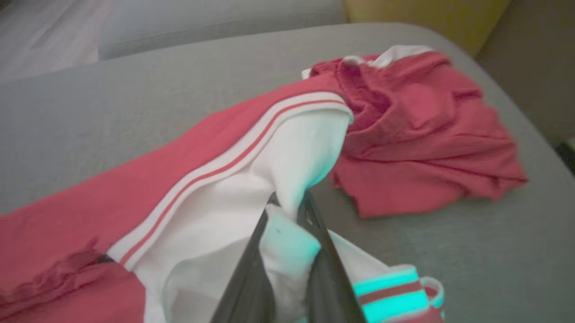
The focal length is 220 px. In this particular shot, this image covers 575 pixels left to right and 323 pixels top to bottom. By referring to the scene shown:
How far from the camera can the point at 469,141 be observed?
0.159m

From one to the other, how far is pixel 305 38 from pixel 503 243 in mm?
318

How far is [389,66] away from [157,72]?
0.267 m

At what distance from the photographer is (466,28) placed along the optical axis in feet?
1.476

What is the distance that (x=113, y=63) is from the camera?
0.977ft

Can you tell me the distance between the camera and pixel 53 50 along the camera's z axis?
1.144 m

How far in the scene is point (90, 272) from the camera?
146mm

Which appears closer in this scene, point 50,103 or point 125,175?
point 125,175

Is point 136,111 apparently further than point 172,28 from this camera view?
No

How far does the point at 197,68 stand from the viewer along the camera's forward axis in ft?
0.890

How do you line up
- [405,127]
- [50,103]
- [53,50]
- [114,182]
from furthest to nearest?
1. [53,50]
2. [50,103]
3. [114,182]
4. [405,127]

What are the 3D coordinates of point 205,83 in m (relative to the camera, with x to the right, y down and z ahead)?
(-0.094, -0.110, 0.250)

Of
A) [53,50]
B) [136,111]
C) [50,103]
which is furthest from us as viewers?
[53,50]

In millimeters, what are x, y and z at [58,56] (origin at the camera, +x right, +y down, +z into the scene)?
(-1220, -655, 1100)

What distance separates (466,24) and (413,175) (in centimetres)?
50.9

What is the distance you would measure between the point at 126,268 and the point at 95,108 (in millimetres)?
199

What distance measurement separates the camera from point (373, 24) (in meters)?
0.345

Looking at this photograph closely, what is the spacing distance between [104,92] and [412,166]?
1.105 ft

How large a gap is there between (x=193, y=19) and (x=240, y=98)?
1.079 feet

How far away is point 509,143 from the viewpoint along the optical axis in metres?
0.162

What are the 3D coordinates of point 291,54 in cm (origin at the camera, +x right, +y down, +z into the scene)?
(0.5, -15.9, 27.9)

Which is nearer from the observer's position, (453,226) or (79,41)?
(453,226)

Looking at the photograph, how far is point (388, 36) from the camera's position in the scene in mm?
311
